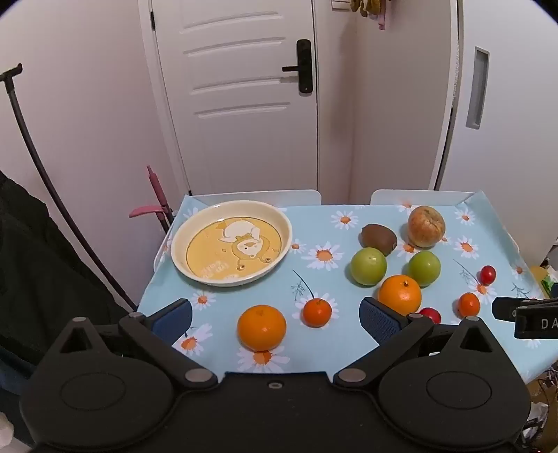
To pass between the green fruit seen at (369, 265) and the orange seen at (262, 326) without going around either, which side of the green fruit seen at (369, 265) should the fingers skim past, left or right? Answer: left
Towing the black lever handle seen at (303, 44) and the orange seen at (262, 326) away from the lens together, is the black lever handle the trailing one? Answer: no
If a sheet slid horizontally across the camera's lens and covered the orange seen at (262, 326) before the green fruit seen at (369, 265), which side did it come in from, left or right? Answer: left
